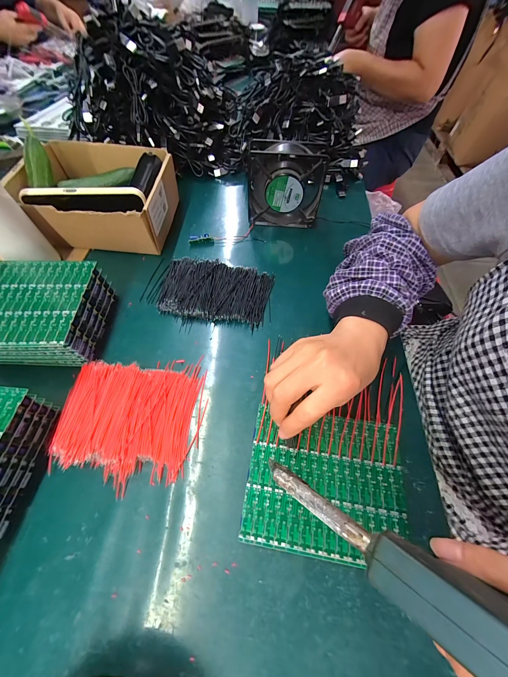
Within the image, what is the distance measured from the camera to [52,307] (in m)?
0.29

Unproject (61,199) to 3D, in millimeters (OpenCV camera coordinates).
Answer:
(-265, -191, 348)

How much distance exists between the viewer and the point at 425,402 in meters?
0.33

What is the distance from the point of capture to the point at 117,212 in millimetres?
352

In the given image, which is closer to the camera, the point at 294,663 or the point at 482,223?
the point at 294,663

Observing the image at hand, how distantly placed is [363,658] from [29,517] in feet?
1.04

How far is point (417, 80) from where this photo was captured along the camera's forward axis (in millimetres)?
713

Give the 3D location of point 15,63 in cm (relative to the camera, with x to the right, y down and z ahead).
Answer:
(-74.0, -85.5, 78.5)

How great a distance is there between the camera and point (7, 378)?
0.34 meters

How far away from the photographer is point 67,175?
0.46 metres

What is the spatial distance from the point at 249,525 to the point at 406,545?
0.450 feet

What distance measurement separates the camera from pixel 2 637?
20.4 cm

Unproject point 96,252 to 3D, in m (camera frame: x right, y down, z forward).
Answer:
(-0.265, -0.146, 0.427)

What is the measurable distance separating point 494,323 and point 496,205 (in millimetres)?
114

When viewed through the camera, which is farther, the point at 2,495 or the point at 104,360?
the point at 104,360

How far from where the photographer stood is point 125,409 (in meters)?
0.28

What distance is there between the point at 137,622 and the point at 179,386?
7.98 inches

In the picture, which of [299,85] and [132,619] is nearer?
[132,619]

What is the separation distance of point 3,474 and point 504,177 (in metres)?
0.52

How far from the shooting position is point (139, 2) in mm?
1066

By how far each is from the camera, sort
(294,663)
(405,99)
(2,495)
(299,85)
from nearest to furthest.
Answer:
(294,663), (2,495), (299,85), (405,99)

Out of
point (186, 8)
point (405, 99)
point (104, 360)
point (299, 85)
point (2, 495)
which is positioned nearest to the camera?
point (2, 495)

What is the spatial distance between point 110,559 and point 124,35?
2.290 feet
